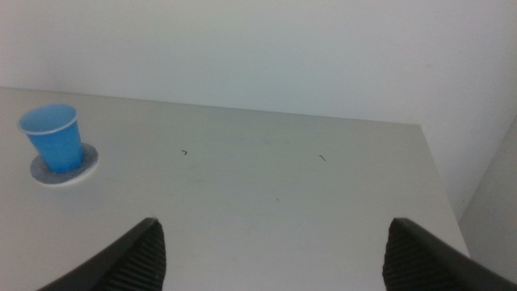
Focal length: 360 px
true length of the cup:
3.5 in
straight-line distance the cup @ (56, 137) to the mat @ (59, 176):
2.4 in
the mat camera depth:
19.4 in
